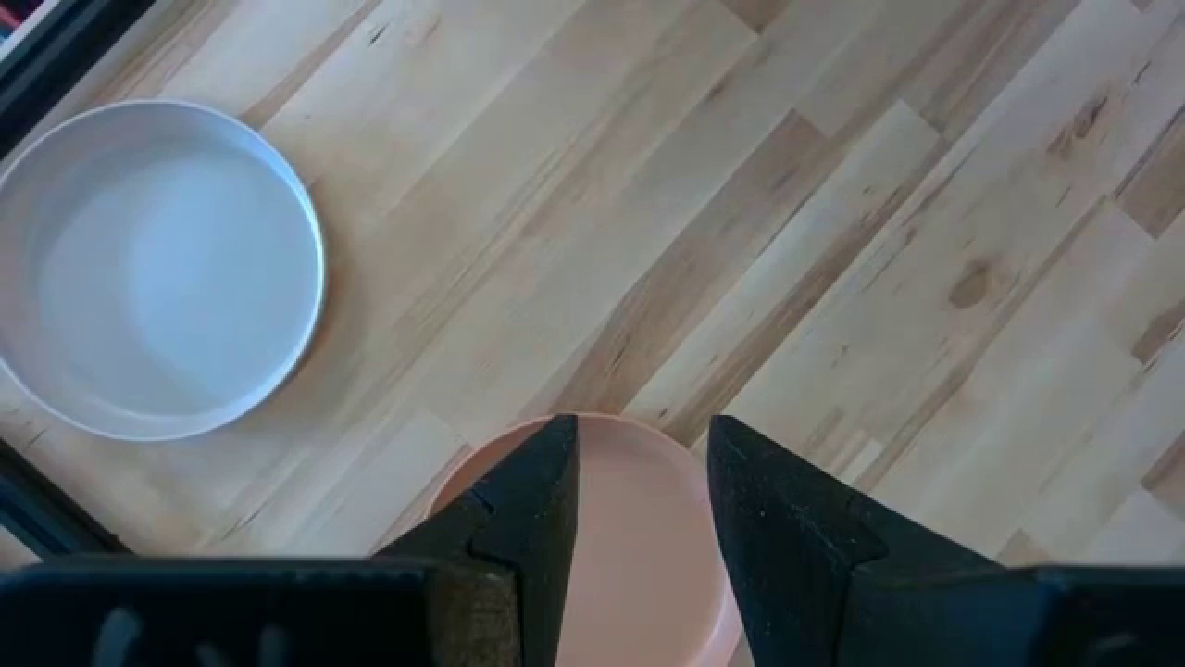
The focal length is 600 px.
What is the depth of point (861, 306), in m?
0.36
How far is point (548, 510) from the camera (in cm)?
7.1
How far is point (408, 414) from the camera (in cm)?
34.6
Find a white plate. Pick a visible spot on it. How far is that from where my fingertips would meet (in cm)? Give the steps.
Where the fingertips would meet: at (651, 443), depth ≈ 11.0 cm
White plate: at (162, 249), depth ≈ 34.2 cm
Forward = object depth - fingertip depth = 34.2 - 11.0 = 23.2 cm
Right of the fingertips ≈ -26.0 cm
Down from the fingertips ≈ -7.0 cm
Total distance = √(forward² + right² + down²) = √(23.2² + (-26.0)² + (-7.0)²) = 35.5 cm
